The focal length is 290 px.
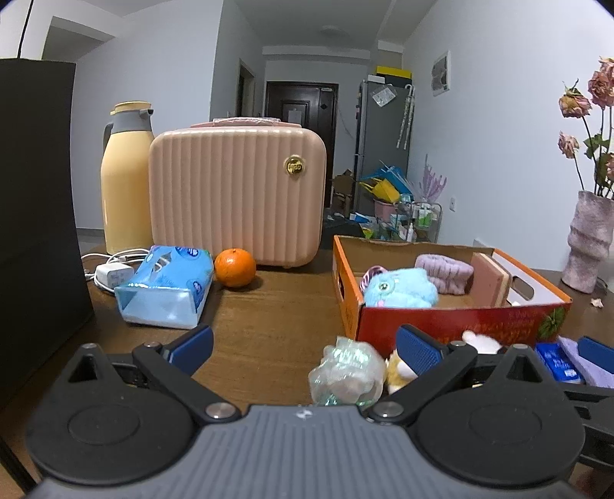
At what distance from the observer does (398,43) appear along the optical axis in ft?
9.126

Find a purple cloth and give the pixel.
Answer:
(587,364)

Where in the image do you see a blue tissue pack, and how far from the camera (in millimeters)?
(165, 291), 292 millimeters

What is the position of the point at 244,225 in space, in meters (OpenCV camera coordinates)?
(-0.099, -0.050, 0.456)

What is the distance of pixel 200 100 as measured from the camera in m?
2.279

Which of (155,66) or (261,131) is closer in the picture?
(261,131)

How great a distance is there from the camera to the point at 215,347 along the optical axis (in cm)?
29.0

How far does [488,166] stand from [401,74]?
6.560 feet

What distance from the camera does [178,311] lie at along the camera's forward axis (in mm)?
302

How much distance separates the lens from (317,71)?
396.3cm

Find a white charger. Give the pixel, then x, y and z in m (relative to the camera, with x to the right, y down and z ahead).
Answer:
(111, 275), at (-0.286, 0.028, 0.354)

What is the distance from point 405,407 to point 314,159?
1.325 ft

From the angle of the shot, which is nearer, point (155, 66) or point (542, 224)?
point (542, 224)

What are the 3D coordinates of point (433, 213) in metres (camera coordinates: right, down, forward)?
(0.930, -0.310, 1.923)

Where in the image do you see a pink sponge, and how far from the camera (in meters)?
[489,278], 0.372 meters

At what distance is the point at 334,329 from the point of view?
340mm

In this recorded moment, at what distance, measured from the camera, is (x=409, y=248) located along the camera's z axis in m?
0.472

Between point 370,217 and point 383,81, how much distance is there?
1505 mm

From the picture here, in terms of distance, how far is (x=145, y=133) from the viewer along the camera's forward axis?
459mm

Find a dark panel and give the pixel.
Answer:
[34, 214]

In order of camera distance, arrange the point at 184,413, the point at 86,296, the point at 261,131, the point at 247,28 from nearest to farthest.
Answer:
1. the point at 184,413
2. the point at 86,296
3. the point at 261,131
4. the point at 247,28

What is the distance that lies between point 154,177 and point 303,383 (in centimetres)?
39.9

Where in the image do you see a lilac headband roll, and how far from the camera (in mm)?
[445,272], 414 mm
